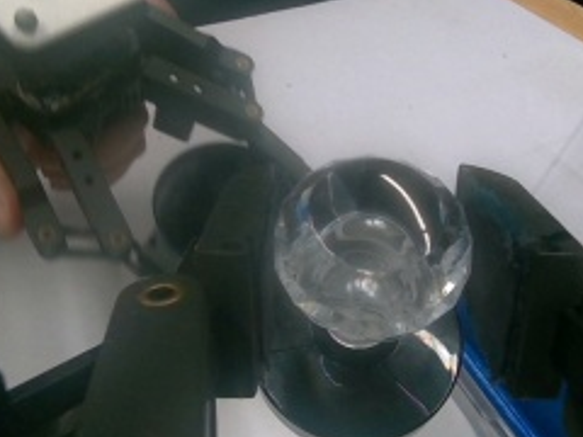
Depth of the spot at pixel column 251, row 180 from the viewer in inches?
4.1 inches
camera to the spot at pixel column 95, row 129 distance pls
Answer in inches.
8.3 inches
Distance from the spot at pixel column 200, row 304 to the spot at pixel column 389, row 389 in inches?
2.2 inches
